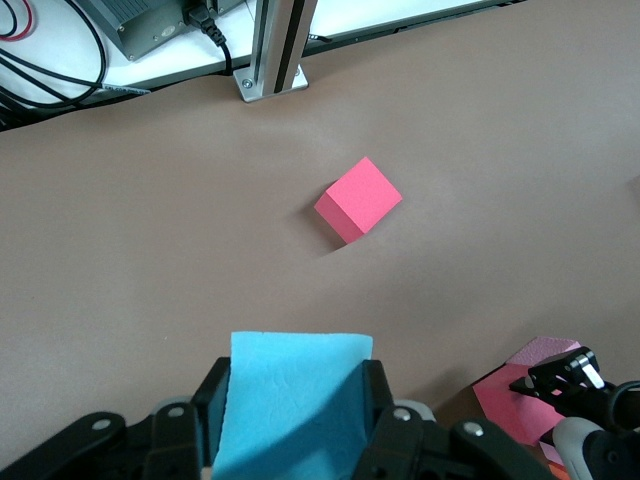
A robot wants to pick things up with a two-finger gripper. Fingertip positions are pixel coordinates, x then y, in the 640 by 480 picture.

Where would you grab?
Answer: [[340, 166], [378, 230]]

